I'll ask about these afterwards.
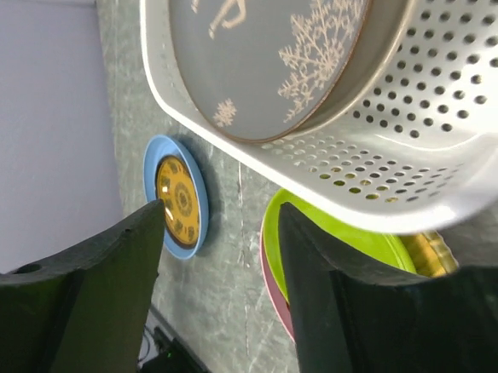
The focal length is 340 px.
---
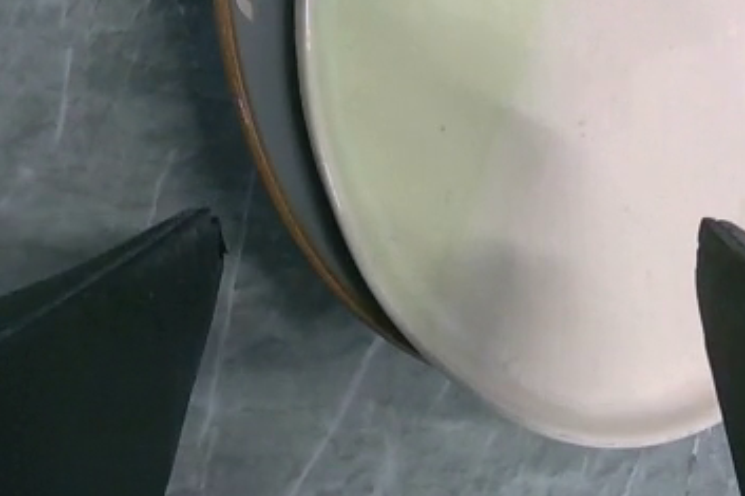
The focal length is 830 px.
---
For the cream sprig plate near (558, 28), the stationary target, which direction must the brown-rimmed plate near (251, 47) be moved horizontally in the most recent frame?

Right

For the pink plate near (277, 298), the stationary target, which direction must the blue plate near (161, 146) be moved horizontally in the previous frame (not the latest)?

Right

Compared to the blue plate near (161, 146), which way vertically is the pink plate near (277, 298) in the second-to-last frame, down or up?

Down

